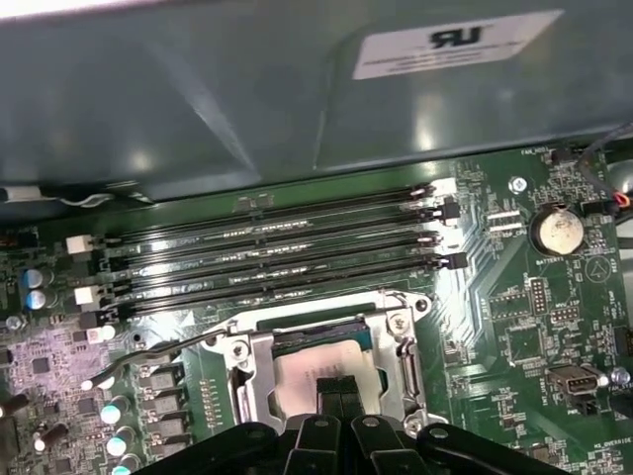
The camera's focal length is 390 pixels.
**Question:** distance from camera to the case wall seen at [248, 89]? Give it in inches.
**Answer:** About 2.8 inches

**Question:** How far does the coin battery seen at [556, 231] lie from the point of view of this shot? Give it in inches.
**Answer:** About 6.8 inches

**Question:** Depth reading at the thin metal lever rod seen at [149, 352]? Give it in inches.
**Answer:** About 6.5 inches

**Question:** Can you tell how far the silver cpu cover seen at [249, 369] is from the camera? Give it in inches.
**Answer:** About 6.6 inches

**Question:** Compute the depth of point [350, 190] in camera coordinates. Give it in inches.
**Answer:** About 6.8 inches

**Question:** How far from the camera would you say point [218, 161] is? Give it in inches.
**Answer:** About 5.2 inches

